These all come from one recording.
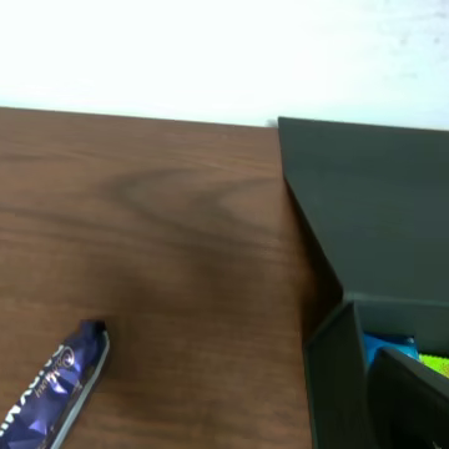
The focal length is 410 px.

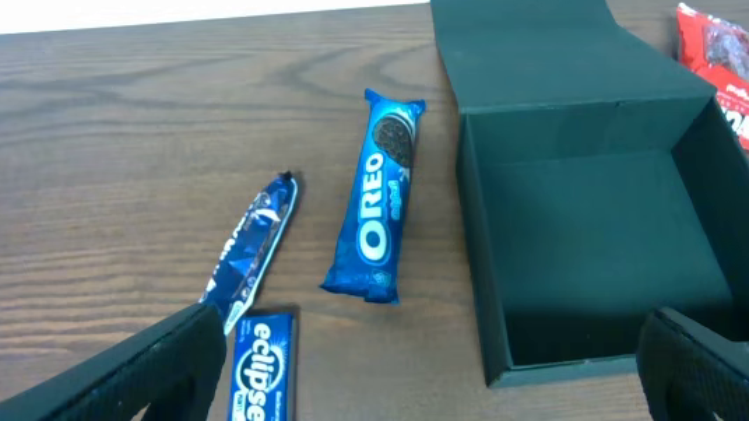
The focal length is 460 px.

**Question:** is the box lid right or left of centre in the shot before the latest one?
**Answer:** Right.

